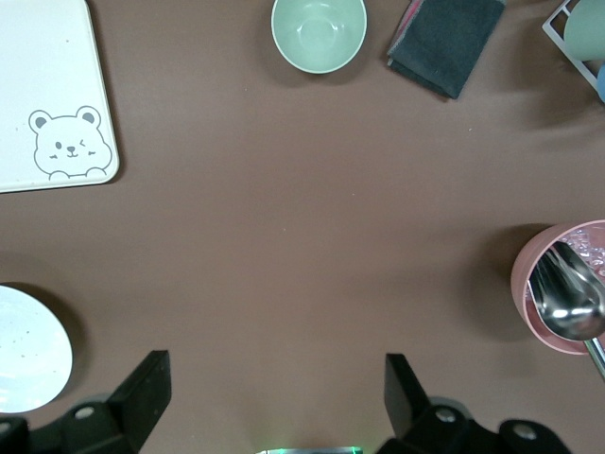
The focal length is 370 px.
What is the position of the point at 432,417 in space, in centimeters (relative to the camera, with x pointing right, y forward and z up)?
(3.7, 10.4, -5.4)

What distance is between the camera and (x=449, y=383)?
62.2cm

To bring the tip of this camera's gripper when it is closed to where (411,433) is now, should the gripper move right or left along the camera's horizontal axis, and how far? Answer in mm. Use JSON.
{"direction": "right", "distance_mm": 39}

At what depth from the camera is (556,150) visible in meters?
0.54

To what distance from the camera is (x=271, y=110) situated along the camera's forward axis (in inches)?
20.67

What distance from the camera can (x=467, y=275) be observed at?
0.58 meters

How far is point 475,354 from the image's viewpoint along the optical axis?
61.1 centimetres

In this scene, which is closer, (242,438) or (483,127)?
(483,127)

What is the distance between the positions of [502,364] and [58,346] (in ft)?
2.41

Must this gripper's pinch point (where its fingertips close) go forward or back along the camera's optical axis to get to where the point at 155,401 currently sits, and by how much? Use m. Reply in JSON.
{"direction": "back", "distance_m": 0.030}

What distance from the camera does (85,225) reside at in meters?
0.56

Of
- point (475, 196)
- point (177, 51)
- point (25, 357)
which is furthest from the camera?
point (25, 357)

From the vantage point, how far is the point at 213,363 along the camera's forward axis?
610mm

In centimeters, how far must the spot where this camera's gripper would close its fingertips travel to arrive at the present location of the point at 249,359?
48.0

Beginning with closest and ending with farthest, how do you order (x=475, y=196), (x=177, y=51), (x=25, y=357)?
1. (x=177, y=51)
2. (x=475, y=196)
3. (x=25, y=357)

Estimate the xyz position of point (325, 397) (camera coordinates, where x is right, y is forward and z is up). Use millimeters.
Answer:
(36, 626, -290)

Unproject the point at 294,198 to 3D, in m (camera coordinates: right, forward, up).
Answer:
(-0.016, 0.553, 0.046)

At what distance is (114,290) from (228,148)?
0.29 m

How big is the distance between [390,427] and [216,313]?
0.37m

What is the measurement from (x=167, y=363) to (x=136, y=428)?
0.112ft

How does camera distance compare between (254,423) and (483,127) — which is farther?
(254,423)

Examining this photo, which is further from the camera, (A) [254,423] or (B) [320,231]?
(A) [254,423]

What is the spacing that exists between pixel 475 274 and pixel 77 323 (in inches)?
25.60

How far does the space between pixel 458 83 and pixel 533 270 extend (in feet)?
0.96

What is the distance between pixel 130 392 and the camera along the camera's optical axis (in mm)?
117

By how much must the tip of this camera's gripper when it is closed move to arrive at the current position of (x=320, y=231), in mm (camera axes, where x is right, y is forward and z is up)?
(36, 400, 56)

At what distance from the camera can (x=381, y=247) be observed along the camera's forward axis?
571mm
